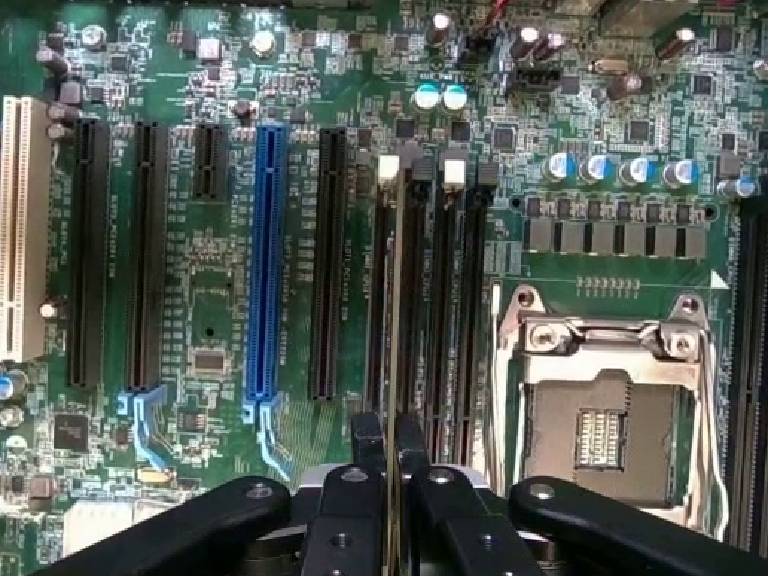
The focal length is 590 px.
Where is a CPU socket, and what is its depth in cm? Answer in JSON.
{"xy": [615, 416], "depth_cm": 19.8}
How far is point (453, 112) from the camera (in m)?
0.194
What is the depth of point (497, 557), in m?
0.081
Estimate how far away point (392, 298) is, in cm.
19.3
